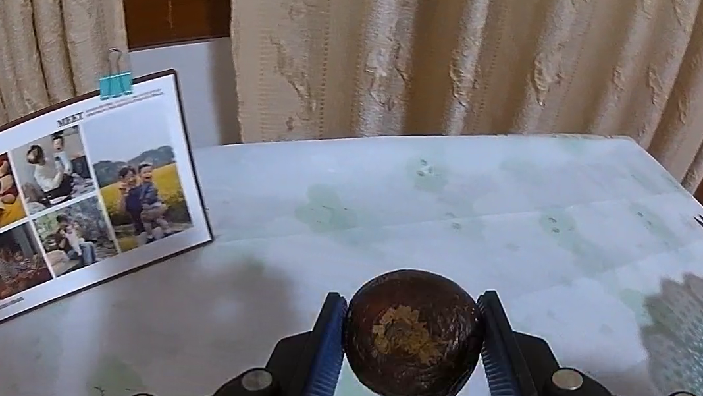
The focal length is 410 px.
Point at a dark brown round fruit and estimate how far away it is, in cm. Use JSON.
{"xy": [411, 348], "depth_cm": 10.3}
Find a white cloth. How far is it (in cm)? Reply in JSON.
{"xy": [482, 212], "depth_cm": 39.0}
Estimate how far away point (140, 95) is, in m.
0.240
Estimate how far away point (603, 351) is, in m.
0.278
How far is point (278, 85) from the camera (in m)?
0.600
